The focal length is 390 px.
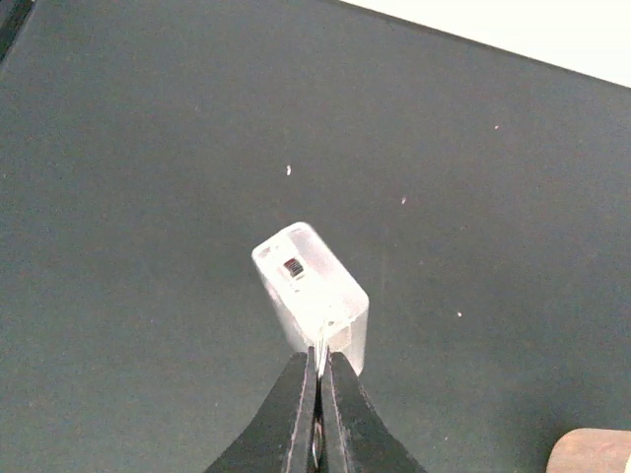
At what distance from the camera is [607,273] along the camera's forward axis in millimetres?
302

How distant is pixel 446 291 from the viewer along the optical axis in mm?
261

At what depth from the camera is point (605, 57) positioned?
41.4cm

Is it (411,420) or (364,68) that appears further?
(364,68)

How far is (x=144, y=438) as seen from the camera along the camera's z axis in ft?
0.620

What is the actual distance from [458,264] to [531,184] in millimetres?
112

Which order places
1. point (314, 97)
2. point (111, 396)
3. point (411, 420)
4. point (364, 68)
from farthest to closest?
point (364, 68) → point (314, 97) → point (411, 420) → point (111, 396)

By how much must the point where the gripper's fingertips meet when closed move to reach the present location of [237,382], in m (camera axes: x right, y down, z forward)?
(-0.044, 0.045, 0.113)

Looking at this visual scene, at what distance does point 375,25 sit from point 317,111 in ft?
0.407

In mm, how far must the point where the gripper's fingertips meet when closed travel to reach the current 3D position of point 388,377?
149

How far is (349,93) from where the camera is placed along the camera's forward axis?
309 mm

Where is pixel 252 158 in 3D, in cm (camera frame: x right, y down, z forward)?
(-4.4, -5.5, 26.5)

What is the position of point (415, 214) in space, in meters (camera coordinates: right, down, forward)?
(0.071, -0.018, 0.279)

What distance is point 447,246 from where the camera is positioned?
0.275 meters

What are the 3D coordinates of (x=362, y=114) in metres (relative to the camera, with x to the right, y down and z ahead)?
(0.036, -0.098, 0.304)

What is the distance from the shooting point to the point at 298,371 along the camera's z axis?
7.9cm

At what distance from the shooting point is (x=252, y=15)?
0.318m

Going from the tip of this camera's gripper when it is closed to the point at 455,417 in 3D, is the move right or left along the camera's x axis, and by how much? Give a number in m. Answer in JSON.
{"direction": "right", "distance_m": 0.082}

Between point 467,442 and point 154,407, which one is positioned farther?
point 467,442

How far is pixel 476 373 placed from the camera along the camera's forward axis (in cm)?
24.4

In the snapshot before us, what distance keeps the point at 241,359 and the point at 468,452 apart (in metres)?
0.143

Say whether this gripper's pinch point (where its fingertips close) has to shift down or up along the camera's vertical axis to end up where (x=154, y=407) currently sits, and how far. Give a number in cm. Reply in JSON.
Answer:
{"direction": "down", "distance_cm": 5.3}

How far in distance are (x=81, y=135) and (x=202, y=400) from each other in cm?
17.9

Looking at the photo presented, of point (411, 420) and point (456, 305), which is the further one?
point (456, 305)

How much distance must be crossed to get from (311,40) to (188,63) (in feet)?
0.342

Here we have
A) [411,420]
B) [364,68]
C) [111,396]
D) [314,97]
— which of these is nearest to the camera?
[111,396]
